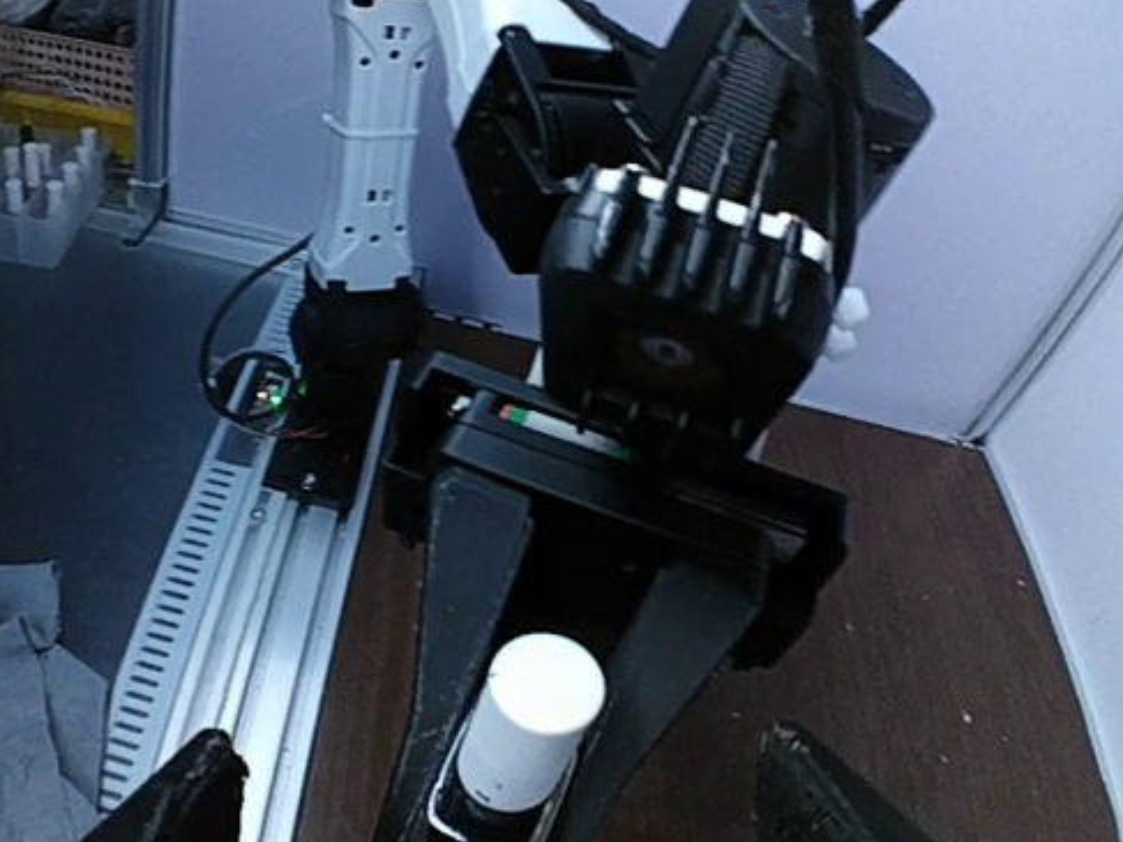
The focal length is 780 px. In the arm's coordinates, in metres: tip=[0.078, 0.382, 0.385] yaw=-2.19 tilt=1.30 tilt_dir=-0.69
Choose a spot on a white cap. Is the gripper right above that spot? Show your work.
White cap: pixel (540, 702)
Spot straight below the gripper: (487, 793)
Offset right in the picture ≈ 0.003 m
Offset up in the picture ≈ 0.008 m
Picture right, in the arm's axes = (cos(yaw), sin(yaw)) = (cos(-2.19), sin(-2.19)) = (-0.580, -0.814)
Picture up, in the arm's axes = (-sin(yaw), cos(yaw)) = (0.814, -0.580)
Move = offset right × picture right + offset up × picture up = 0.003 × (-0.580, -0.814) + 0.008 × (0.814, -0.580) = (0.005, -0.007) m
Target = tip + move = (0.078, 0.382) + (0.005, -0.007) = (0.083, 0.375) m
Length of the move = √(0.005² + (-0.007)²) = 0.009 m
Lined up (within 0.02 m)? 0.009 < 0.02, so yes
